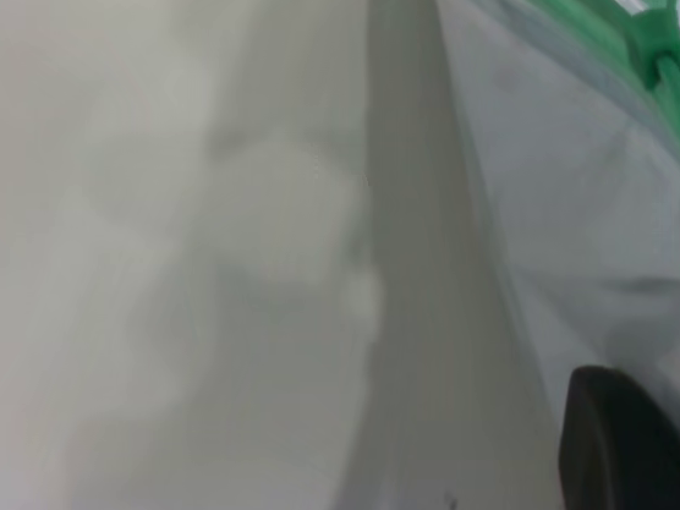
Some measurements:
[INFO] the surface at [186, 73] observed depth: 21 centimeters.
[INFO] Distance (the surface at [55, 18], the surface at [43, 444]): 12 centimeters.
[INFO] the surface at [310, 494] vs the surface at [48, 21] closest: The surface at [310, 494].
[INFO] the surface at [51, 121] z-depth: 19 centimeters.
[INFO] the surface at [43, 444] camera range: 15 centimeters.
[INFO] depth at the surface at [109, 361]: 16 centimeters.
